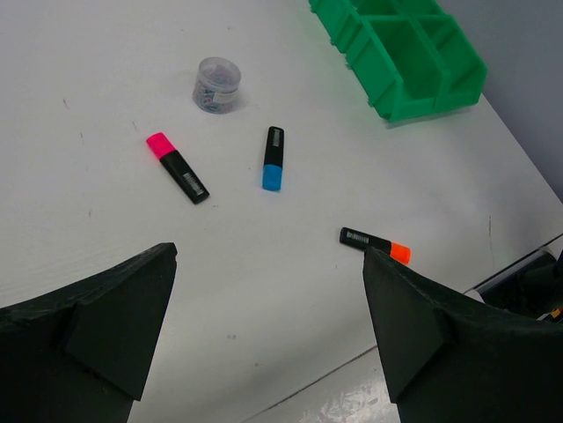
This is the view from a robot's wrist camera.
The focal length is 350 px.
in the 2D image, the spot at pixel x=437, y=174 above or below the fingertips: above
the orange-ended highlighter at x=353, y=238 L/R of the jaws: right
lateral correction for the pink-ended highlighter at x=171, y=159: left
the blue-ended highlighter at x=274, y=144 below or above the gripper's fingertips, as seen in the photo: above
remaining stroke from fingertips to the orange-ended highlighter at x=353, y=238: 195 millimetres
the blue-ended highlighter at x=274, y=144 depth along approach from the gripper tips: 310 millimetres
